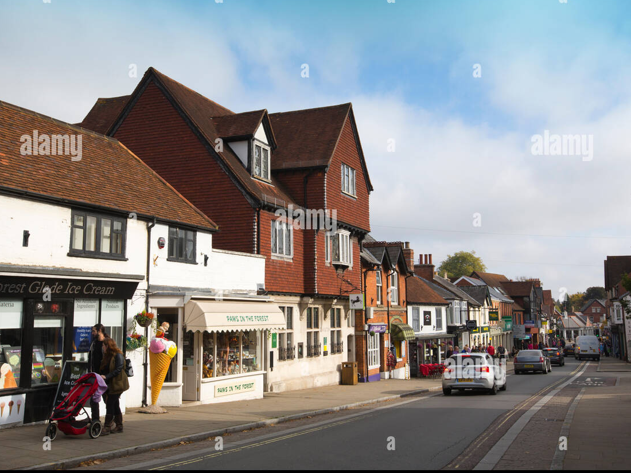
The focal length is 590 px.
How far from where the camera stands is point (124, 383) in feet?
37.9

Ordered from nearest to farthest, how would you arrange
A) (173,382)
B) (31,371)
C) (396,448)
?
(396,448) → (31,371) → (173,382)

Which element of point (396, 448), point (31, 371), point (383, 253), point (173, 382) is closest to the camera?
point (396, 448)

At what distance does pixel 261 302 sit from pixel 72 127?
830 cm

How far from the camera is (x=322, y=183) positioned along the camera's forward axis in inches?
994

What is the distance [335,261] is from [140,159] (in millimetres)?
9582

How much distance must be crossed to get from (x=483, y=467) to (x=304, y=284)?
53.2 feet

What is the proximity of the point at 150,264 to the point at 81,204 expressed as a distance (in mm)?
2762

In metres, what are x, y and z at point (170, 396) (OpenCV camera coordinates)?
(-4.04, 4.46, 16.44)

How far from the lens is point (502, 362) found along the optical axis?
2579 centimetres

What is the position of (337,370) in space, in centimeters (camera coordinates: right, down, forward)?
(102, 635, 2800)

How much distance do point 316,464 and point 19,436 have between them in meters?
6.04

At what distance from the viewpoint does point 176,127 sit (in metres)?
23.1

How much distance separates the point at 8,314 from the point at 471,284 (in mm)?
67900

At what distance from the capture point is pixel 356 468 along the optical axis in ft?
28.6

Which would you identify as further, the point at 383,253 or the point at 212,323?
the point at 383,253

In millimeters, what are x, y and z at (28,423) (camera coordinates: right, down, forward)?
(-6136, 4009, 12534)

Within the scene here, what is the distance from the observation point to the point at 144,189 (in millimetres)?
17665

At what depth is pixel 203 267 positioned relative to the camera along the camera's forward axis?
60.2 ft

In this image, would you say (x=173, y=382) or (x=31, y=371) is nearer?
(x=31, y=371)

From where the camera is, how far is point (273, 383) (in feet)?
73.3

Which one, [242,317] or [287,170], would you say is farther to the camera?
[287,170]

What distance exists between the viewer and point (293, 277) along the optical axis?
78.5ft
